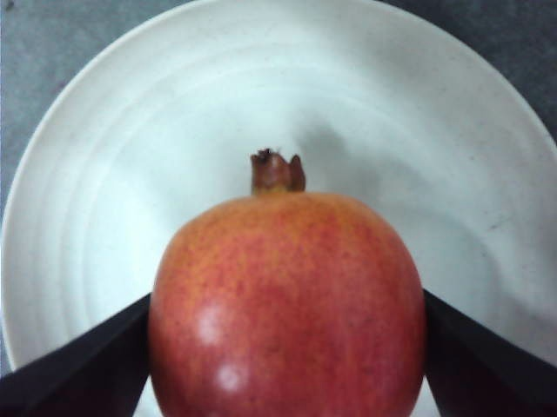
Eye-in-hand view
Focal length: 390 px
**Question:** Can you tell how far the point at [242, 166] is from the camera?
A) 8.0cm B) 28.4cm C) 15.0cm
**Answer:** C) 15.0cm

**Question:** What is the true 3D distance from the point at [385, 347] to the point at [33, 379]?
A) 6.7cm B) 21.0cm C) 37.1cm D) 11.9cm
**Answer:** A) 6.7cm

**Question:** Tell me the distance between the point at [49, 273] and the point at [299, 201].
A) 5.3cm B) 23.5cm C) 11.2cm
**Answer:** C) 11.2cm

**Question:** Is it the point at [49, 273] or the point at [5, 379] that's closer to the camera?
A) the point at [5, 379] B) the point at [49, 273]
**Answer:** A) the point at [5, 379]

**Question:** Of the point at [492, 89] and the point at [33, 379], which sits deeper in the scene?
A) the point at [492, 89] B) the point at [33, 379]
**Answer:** A) the point at [492, 89]

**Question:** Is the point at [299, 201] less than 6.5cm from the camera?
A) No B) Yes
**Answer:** A) No

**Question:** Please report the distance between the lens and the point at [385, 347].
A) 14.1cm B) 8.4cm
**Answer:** B) 8.4cm

